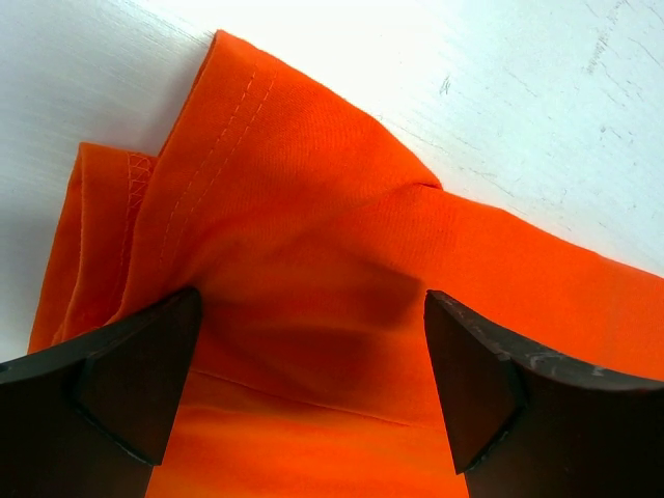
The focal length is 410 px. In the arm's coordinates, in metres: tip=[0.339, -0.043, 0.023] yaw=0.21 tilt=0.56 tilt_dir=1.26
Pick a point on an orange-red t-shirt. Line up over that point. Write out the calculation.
Orange-red t-shirt: pixel (280, 202)
Spot straight below the gripper: (308, 297)
Gap right in the image: about -0.009 m
Gap up in the image: about 0.036 m
Image right, in the arm's axes = (cos(yaw), sin(yaw)) = (cos(0.21), sin(0.21)) = (0.978, 0.208)
Image up, in the arm's axes = (-sin(yaw), cos(yaw)) = (-0.208, 0.978)
Move = gap right * image right + gap up * image up = -0.009 * (0.978, 0.208) + 0.036 * (-0.208, 0.978) = (-0.016, 0.033) m
New position = tip + move = (0.339, -0.043) + (-0.016, 0.033) = (0.323, -0.010) m
Distance to move = sqrt((-0.016)^2 + 0.033^2) = 0.037 m
Already lined up (within 0.02 m)? 0.037 >= 0.02, so no
